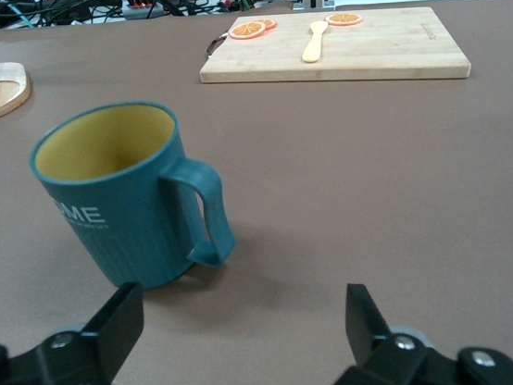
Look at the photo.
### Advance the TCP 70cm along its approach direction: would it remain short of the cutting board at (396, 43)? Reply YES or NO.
NO

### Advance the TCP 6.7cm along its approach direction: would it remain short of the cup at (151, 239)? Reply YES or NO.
NO

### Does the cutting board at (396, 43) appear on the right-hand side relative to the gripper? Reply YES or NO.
YES

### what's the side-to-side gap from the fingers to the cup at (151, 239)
5.7cm left.

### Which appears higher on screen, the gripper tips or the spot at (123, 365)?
The gripper tips.

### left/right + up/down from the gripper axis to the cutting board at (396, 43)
18.5cm right; 20.4cm up.

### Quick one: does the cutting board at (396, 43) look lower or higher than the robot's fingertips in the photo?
Higher.

